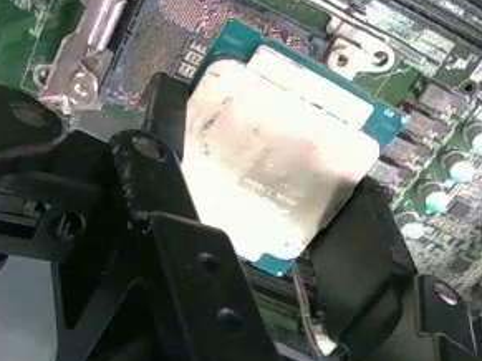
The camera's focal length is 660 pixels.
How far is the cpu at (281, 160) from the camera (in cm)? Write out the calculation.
Real span ≈ 4.4 cm
Opposite edges: (187, 102), (345, 200)
Apparent span = √((345 - 187)² + (200 - 102)²) = 186 px
Distance from the camera = focal length · real span / apparent span = 660 · 4.4 / 186 = 15.6 cm
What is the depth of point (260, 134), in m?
0.146
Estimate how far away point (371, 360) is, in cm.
12.0
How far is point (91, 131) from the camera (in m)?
0.228
